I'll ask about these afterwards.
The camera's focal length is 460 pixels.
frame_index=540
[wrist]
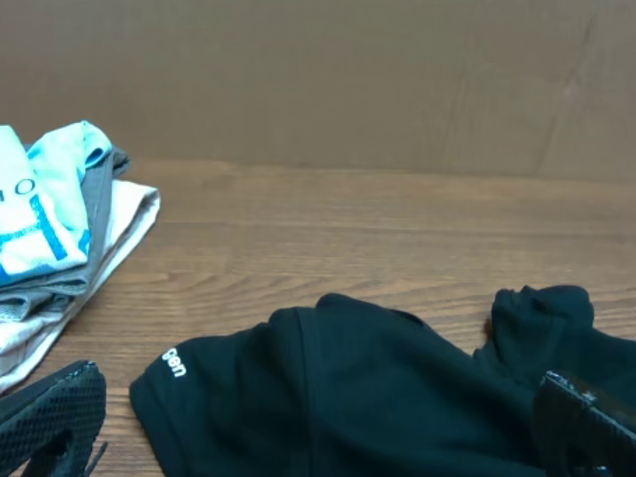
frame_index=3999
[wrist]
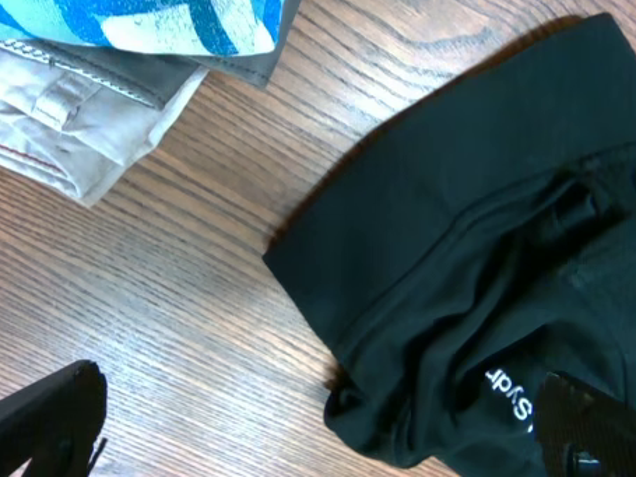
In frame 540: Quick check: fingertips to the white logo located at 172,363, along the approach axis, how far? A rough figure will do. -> 14 cm
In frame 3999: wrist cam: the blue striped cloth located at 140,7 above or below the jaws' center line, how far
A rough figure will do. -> Up by 7 cm
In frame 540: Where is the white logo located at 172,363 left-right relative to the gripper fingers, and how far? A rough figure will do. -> Left by 9 cm
